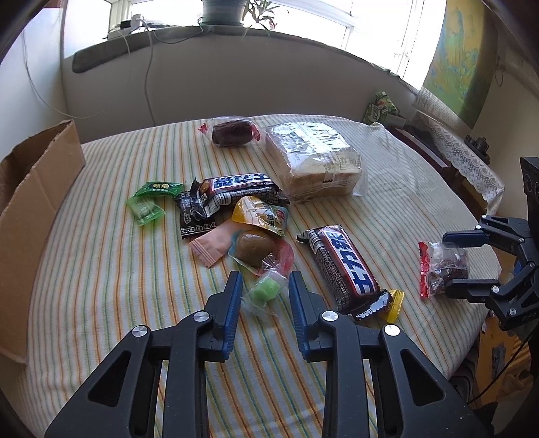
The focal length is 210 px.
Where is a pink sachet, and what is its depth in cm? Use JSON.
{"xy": [211, 246], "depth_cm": 13.7}
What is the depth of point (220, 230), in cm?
14.6
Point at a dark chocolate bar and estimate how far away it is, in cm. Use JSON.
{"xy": [232, 189], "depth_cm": 15.6}
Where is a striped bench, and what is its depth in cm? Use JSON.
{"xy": [101, 270], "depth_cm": 11.1}
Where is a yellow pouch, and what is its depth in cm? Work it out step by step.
Location: (259, 214)
Opposite edges: (235, 206), (285, 222)
Apparent size = √((285 - 235)² + (222 - 206)²) = 52 px
Real size ≈ 3.9 cm
Depth = focal length · real size / apparent size = 210 · 3.9 / 52 = 15.8 cm
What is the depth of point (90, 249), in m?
0.12
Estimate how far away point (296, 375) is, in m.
0.09
